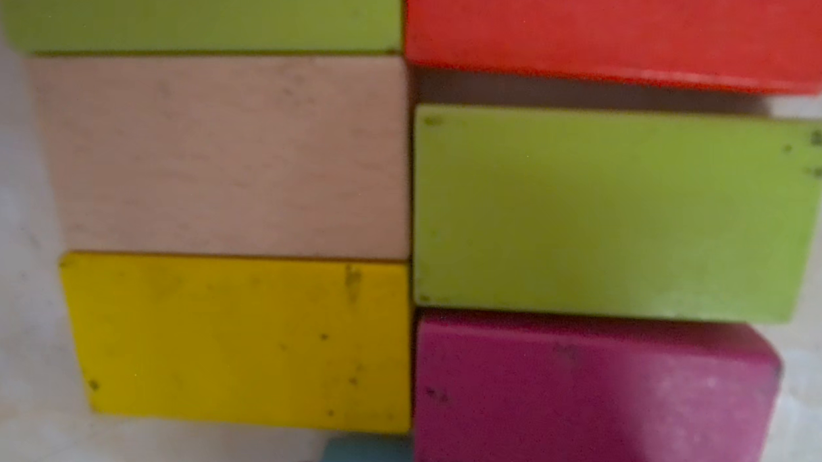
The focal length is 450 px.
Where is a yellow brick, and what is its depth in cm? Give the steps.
Location: (203, 337)
Endpoints: (75, 336), (409, 348)
Size in pixels = sqrt((409 - 75)**2 + (348 - 336)**2) = 334 px
True size ~ 5.9 cm
Depth = focal length * true size / size in pixels = 450 * 5.9 / 334 = 7.9 cm
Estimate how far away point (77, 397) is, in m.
0.10
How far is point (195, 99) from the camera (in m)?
0.07
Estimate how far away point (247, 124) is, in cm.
6.7
